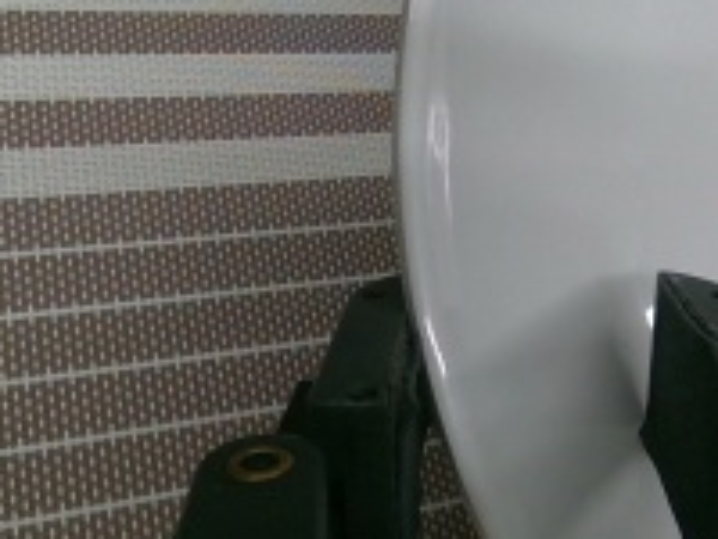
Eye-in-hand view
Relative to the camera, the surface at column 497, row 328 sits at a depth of 3.6 inches.
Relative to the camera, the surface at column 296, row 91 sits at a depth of 7.4 inches.
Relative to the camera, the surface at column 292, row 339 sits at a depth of 6.6 inches.
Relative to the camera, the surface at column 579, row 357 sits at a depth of 3.7 inches.
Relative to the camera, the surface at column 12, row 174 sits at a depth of 6.7 inches.
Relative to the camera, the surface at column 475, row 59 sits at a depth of 3.6 inches.
